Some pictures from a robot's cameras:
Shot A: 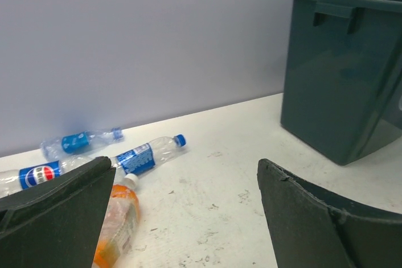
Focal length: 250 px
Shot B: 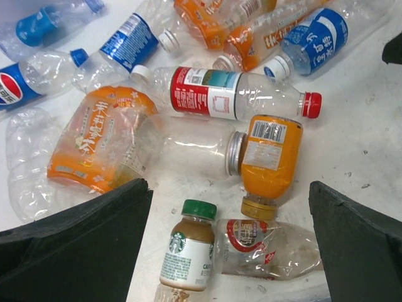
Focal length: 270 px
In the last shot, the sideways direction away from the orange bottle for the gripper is left.
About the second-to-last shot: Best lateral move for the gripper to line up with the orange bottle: left.
